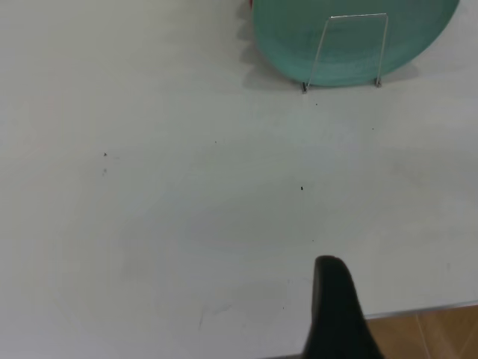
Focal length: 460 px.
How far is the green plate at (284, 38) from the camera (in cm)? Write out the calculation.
Real size ≈ 17.9 cm
Opposite edges: (256, 44), (430, 44)
Size in the image = 430 − 256 = 174 px
Depth = focal length × real size / size in the image = 460 × 17.9 / 174 = 47.3 cm
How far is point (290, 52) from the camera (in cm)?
49.4
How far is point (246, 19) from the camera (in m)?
0.57
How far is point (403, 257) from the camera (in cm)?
43.6
